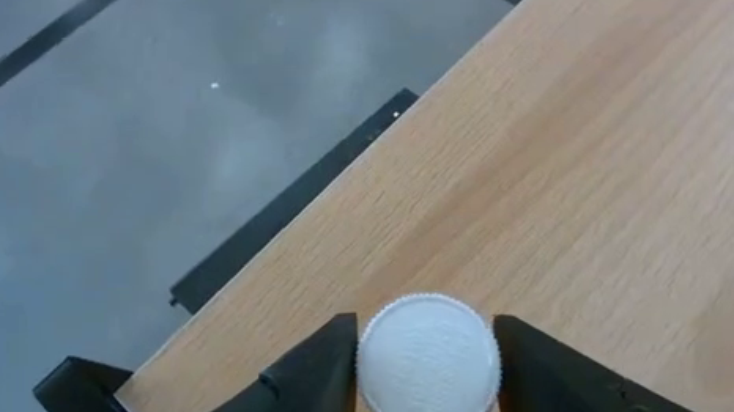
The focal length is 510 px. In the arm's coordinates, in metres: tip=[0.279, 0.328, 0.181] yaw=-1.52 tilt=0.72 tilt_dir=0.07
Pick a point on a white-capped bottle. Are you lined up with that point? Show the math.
White-capped bottle: pixel (426, 367)
Going straight down, the gripper lands at: (434, 340)
Offset right in the picture ≈ -0.003 m
Offset up in the picture ≈ -0.009 m
Picture right, in the arm's axes = (cos(yaw), sin(yaw)) = (cos(-1.52), sin(-1.52)) = (0.051, -0.999)
Picture up, in the arm's axes = (-sin(yaw), cos(yaw)) = (0.999, 0.051)
Move = offset right · picture right + offset up · picture up = -0.003 · (0.051, -0.999) + (-0.009) · (0.999, 0.051) = (-0.009, 0.003) m
Target = tip + move = (0.279, 0.328) + (-0.009, 0.003) = (0.270, 0.331) m
Distance to move = √((-0.009)² + 0.003²) = 0.009 m
Lined up (within 0.02 m)? 0.009 < 0.02, so yes
